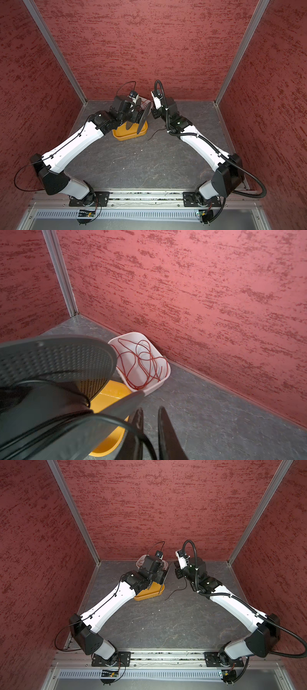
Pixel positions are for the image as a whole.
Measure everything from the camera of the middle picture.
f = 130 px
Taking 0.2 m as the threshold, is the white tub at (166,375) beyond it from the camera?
yes
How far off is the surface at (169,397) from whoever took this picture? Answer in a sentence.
The surface at (169,397) has a depth from the camera of 0.451 m.
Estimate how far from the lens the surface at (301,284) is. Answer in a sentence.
The camera is separated from the surface at (301,284) by 0.276 m.
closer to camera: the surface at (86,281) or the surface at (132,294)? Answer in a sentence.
Of the surface at (86,281) and the surface at (132,294), the lower depth value goes to the surface at (132,294).
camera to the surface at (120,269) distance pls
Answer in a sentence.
Measured from the camera, the surface at (120,269) is 0.446 m away.
